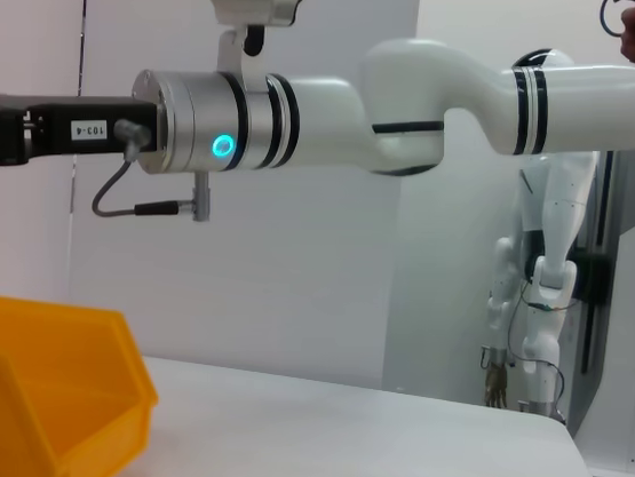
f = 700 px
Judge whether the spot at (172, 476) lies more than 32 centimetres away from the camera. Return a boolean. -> true
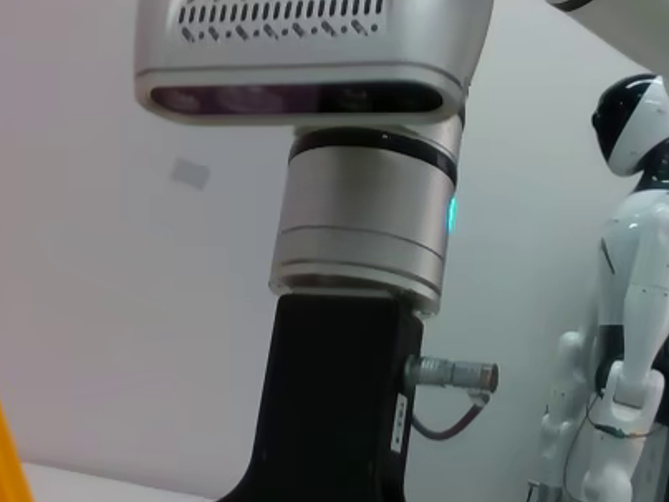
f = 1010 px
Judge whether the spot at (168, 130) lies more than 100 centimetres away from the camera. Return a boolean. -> false
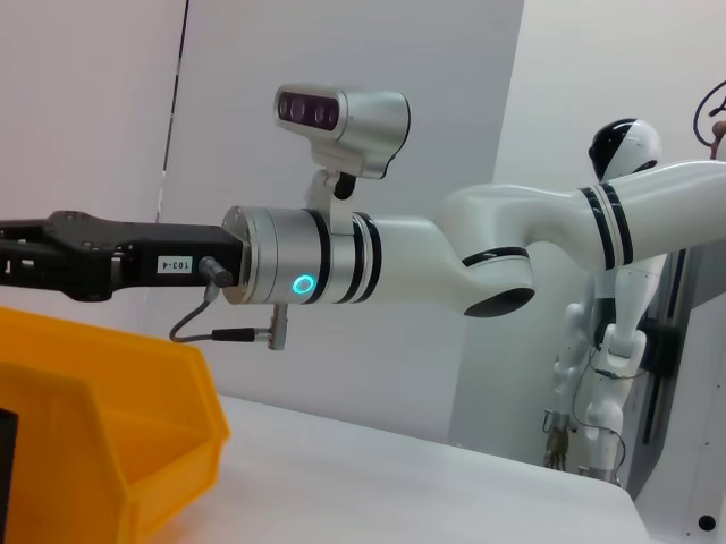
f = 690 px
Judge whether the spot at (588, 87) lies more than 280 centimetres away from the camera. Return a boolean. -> false
